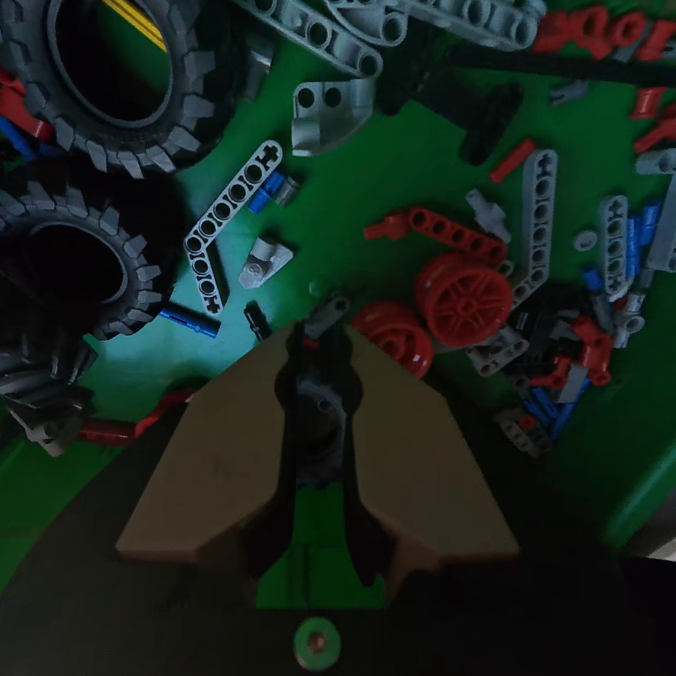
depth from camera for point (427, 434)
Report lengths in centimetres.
8.6 centimetres
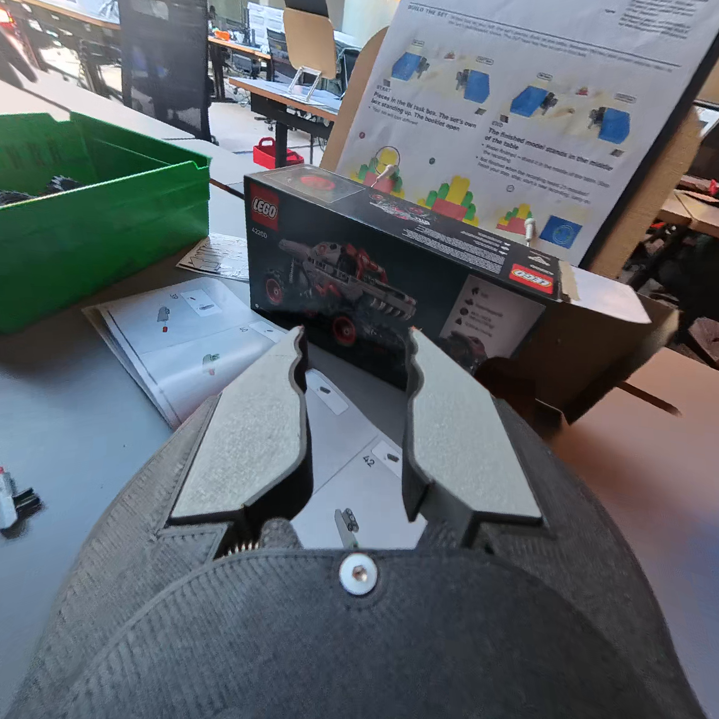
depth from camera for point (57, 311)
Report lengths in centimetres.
29.8 centimetres
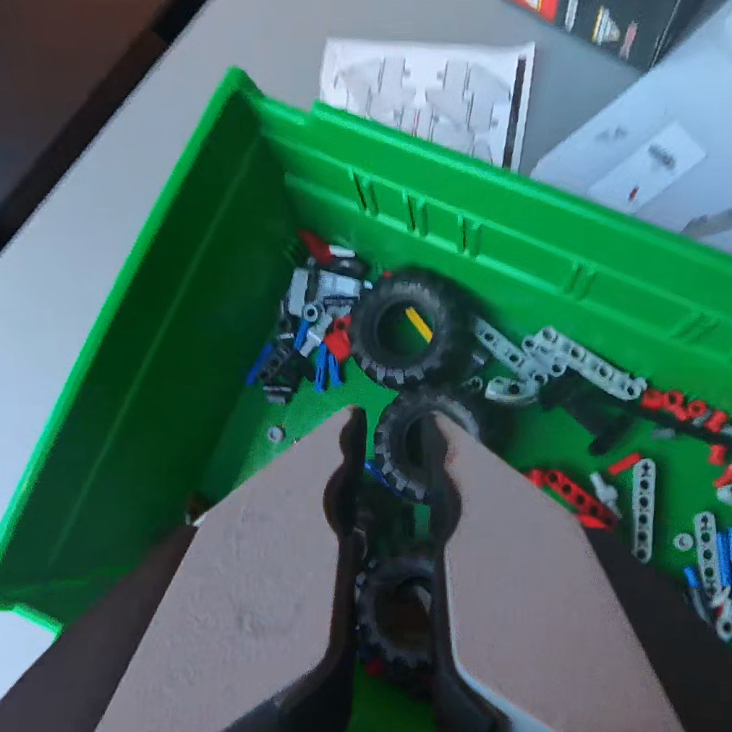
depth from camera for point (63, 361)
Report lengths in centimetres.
33.2 centimetres
